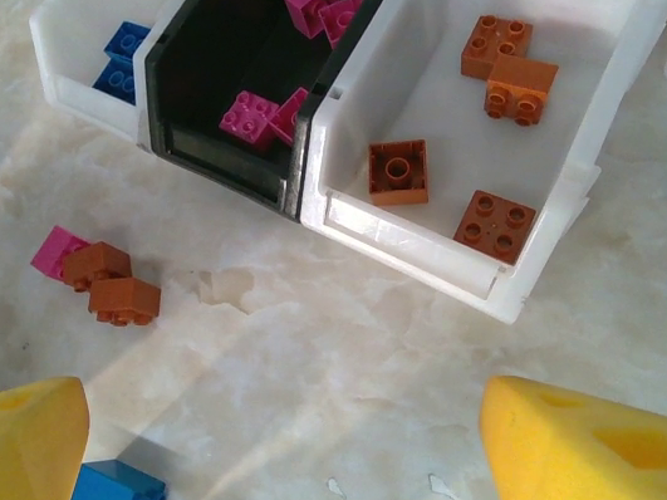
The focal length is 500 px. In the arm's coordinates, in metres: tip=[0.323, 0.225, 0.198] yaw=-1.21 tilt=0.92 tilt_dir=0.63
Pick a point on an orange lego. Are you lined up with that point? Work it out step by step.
Orange lego: at (498, 37)
Going straight down, the gripper lands at: (401, 424)
Error right in the picture ~ 0.082 m
Error up in the picture ~ 0.211 m
Picture right, in the arm's axes = (cos(yaw), sin(yaw)) = (cos(-1.21), sin(-1.21)) = (0.353, -0.936)
Picture up, in the arm's axes = (-sin(yaw), cos(yaw)) = (0.936, 0.353)
Move = error right * picture right + error up * picture up = 0.082 * (0.353, -0.936) + 0.211 * (0.936, 0.353) = (0.226, -0.002) m
Target = tip + move = (0.323, 0.225) + (0.226, -0.002) = (0.549, 0.223) m
Distance to move = sqrt(0.226**2 + (-0.002)**2) = 0.226 m
Lined up (within 0.02 m)? 0.226 >= 0.02, so no
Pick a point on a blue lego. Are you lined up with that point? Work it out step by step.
Blue lego: at (109, 485)
Going straight down, the gripper lands at: (401, 424)
Error right in the picture ~ -0.150 m
Error up in the picture ~ -0.029 m
Picture right, in the arm's axes = (cos(yaw), sin(yaw)) = (cos(-1.21), sin(-1.21)) = (0.353, -0.936)
Picture up, in the arm's axes = (-sin(yaw), cos(yaw)) = (0.936, 0.353)
Move = error right * picture right + error up * picture up = -0.150 * (0.353, -0.936) + (-0.029) * (0.936, 0.353) = (-0.080, 0.130) m
Target = tip + move = (0.323, 0.225) + (-0.080, 0.130) = (0.243, 0.355) m
Distance to move = sqrt((-0.080)**2 + 0.130**2) = 0.153 m
Lined up (within 0.02 m)? 0.153 >= 0.02, so no
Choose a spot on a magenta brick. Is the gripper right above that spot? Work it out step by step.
Magenta brick: at (336, 15)
Going straight down, the gripper lands at: (401, 424)
Error right in the picture ~ -0.013 m
Error up in the picture ~ 0.256 m
Picture right, in the arm's axes = (cos(yaw), sin(yaw)) = (cos(-1.21), sin(-1.21)) = (0.353, -0.936)
Picture up, in the arm's axes = (-sin(yaw), cos(yaw)) = (0.936, 0.353)
Move = error right * picture right + error up * picture up = -0.013 * (0.353, -0.936) + 0.256 * (0.936, 0.353) = (0.235, 0.103) m
Target = tip + move = (0.323, 0.225) + (0.235, 0.103) = (0.558, 0.328) m
Distance to move = sqrt(0.235**2 + 0.103**2) = 0.257 m
Lined up (within 0.02 m)? 0.257 >= 0.02, so no
